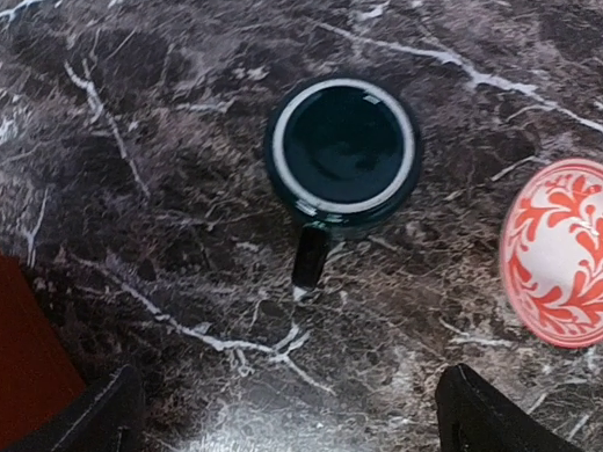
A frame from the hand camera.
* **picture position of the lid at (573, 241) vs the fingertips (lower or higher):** Higher
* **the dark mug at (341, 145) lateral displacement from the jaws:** 2.5 centimeters to the right
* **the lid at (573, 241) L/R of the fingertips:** Right
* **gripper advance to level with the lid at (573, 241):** 13.1 centimeters
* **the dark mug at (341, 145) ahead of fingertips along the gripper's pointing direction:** 12.2 centimeters
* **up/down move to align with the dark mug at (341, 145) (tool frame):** 2.3 centimeters up
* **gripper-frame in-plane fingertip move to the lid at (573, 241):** 20.1 centimeters to the right, 4.5 centimeters down
